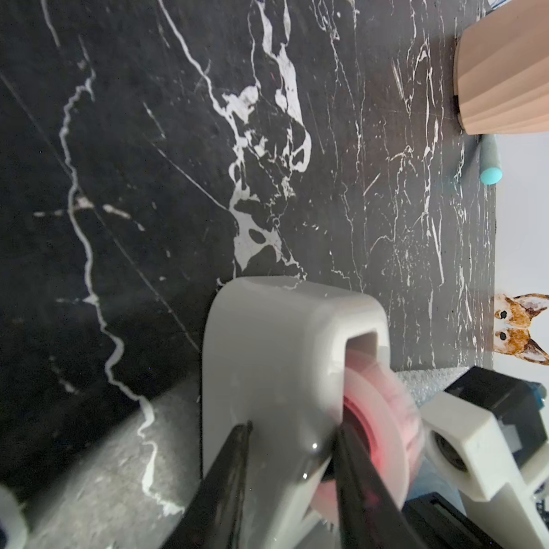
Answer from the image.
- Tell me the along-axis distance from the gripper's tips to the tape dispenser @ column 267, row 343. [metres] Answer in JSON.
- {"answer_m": 0.012}
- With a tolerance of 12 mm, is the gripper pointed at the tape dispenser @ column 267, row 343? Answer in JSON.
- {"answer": false}
